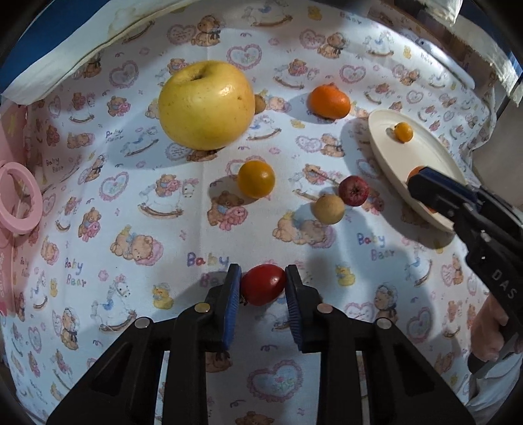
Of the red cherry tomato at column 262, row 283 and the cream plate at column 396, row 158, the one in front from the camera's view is the red cherry tomato.
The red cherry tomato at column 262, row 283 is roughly 3 cm across.
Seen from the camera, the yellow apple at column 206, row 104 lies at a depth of 12 cm.
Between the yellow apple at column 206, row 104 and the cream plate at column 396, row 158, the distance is 22 cm.
